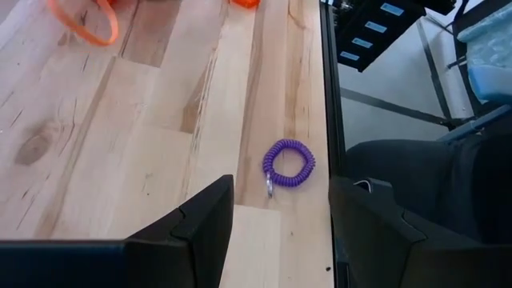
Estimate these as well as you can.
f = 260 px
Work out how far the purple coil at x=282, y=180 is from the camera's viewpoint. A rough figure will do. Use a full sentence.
The camera sees the purple coil at x=282, y=180 at a depth of 0.24 m.
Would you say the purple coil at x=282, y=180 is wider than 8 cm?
No
